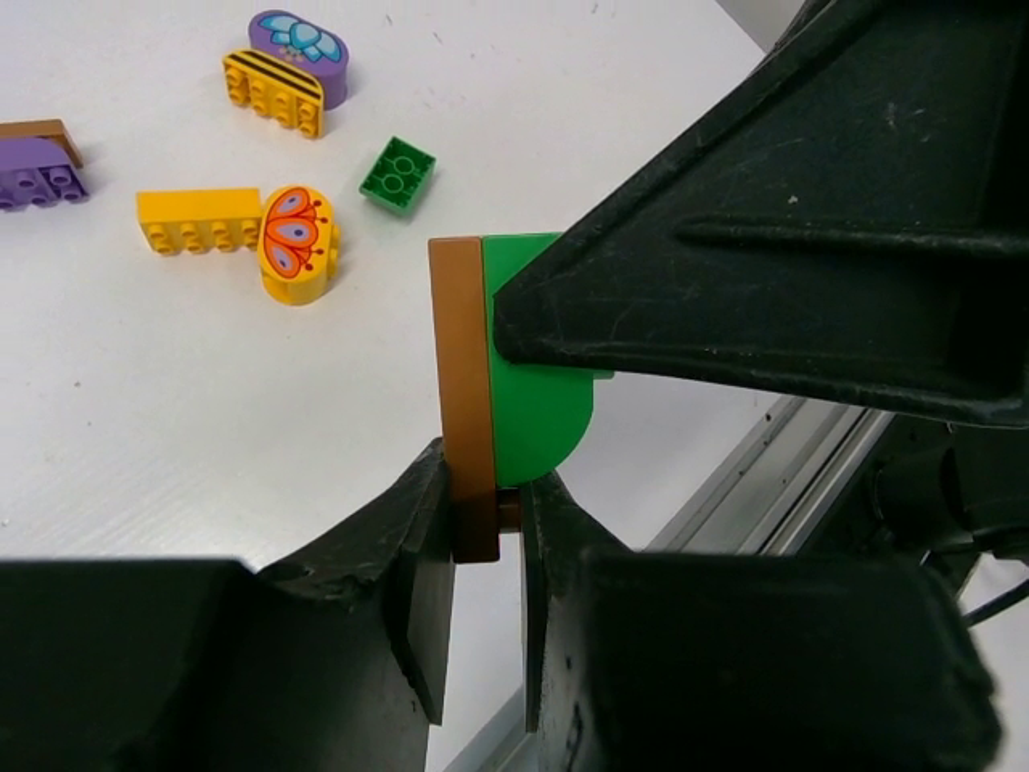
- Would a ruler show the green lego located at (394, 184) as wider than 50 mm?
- nope
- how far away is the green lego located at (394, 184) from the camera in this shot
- 402 mm
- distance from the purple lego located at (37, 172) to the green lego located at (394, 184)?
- 191 mm
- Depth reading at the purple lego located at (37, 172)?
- 333 mm
